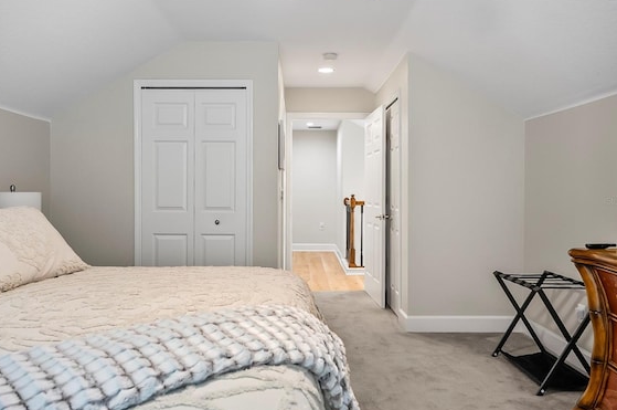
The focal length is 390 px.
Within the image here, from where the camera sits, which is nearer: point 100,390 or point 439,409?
point 100,390

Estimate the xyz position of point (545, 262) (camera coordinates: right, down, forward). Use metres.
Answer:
(1.85, 0.45, 3.11)

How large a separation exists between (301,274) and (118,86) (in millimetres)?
3716

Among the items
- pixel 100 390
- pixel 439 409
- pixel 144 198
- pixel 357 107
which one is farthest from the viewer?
pixel 357 107

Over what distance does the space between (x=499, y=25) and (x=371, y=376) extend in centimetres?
239

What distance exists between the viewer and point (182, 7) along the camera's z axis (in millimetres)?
2728

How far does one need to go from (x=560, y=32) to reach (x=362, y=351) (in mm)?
2439

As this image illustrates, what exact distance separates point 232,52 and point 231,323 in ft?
9.07

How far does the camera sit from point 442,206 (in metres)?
3.42

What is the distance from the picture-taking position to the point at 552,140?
302cm

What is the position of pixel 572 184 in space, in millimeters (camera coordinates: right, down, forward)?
(1831, -147, 2776)

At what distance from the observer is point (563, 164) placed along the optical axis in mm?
2876

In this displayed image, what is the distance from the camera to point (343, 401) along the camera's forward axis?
114 centimetres

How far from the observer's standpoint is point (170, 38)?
3.14 meters

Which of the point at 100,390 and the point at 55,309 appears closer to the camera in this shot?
the point at 100,390

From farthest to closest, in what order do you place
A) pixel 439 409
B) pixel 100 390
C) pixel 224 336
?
pixel 439 409, pixel 224 336, pixel 100 390

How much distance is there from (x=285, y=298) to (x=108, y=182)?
2.34 m

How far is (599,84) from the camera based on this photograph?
95.1 inches

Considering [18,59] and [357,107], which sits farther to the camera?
[357,107]

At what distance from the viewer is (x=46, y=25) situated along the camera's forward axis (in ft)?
7.50

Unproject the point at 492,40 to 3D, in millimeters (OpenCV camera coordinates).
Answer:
(1243, -1113, 2663)

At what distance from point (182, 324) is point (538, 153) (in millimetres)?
3137

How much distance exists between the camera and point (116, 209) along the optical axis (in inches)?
129
